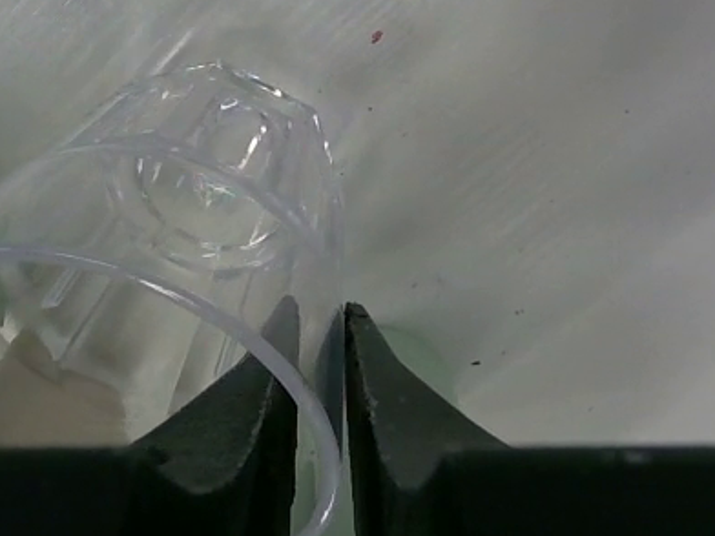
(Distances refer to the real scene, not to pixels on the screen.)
How far is pixel (641,0) away from pixel (606,164)?
1.9 in
Is pixel (606,164) less than 4 in from the camera? Answer yes or no.
no
What is the distance between the camera and pixel (272,376)?
4.1 in
What's farther from the viewpoint: pixel (495,274) or pixel (641,0)?
pixel (495,274)
Quick one: depth of pixel (70,35)?
7.2 in
How far away from the viewer does pixel (192,358) sit?
9.4 in
